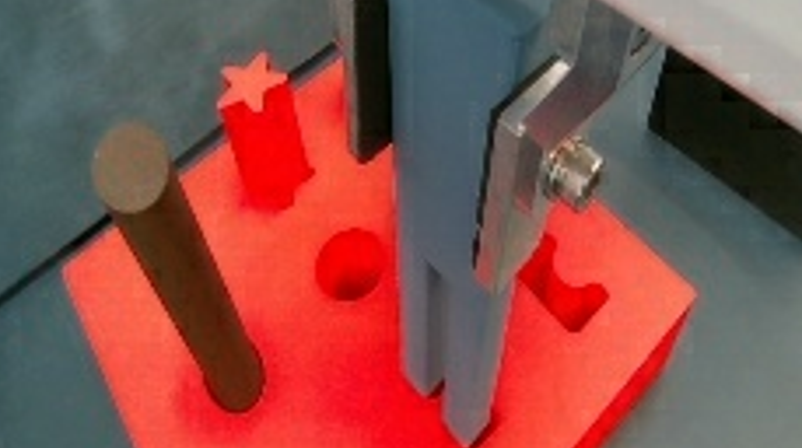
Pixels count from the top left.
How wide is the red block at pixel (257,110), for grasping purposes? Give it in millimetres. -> Just about 33 millimetres.
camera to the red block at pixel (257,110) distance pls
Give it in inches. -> Close to 10.3 inches.
